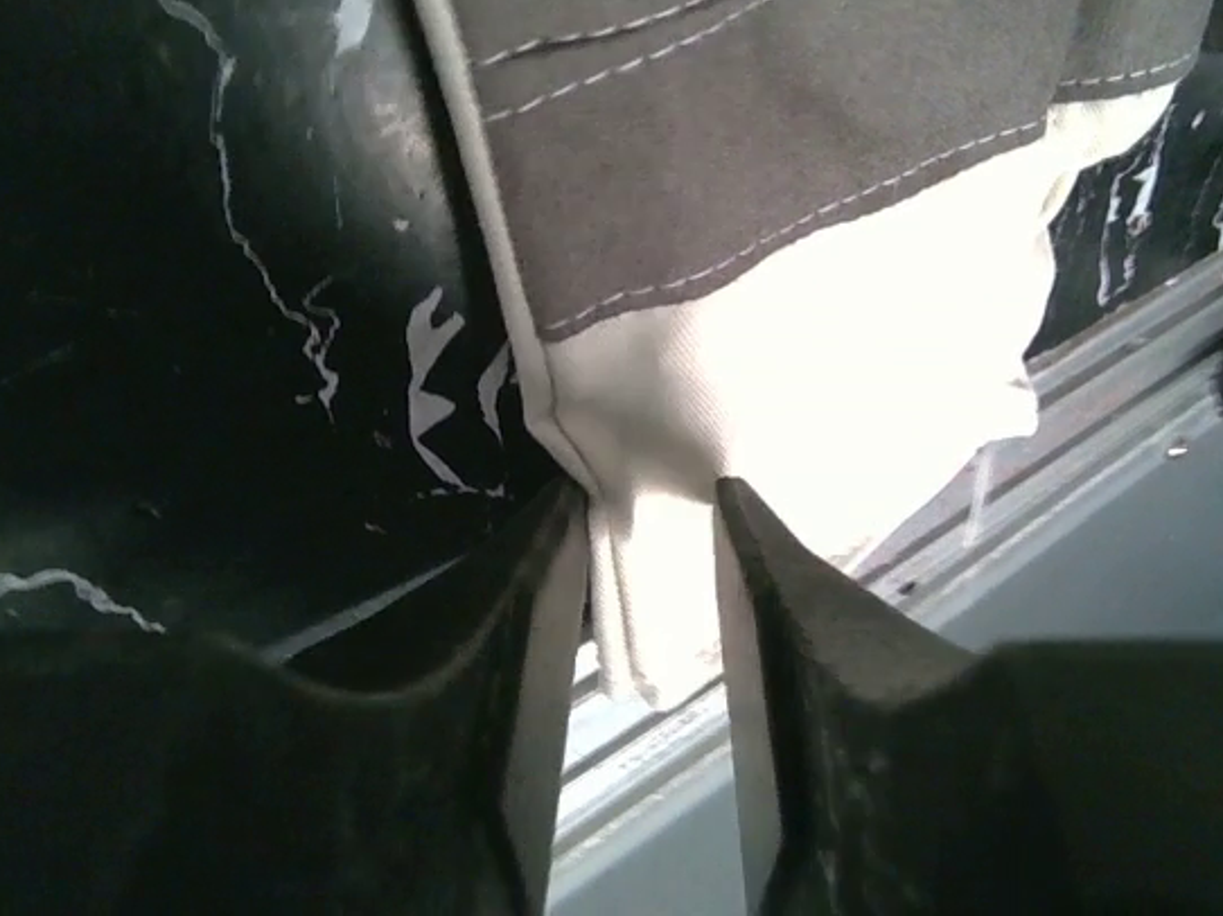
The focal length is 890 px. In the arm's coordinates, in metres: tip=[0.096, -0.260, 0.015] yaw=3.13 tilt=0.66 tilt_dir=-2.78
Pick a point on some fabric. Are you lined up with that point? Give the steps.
Fabric: at (766, 82)
Going straight down, the gripper lands at: (646, 493)
Offset right in the image ≈ 0.017 m
Offset up in the image ≈ 0.066 m
Image right, in the arm's axes = (cos(yaw), sin(yaw)) = (cos(3.13), sin(3.13)) = (-1.000, 0.012)
Image up, in the arm's axes = (-sin(yaw), cos(yaw)) = (-0.012, -1.000)
Move = offset right · image right + offset up · image up = 0.017 · (-1.000, 0.012) + 0.066 · (-0.012, -1.000) = (-0.018, -0.066) m
Target = tip + move = (0.096, -0.260) + (-0.018, -0.066) = (0.078, -0.326) m
Distance to move = √((-0.018)² + (-0.066)²) = 0.068 m
Lined up (within 0.02 m)? 0.068 ≥ 0.02, so no
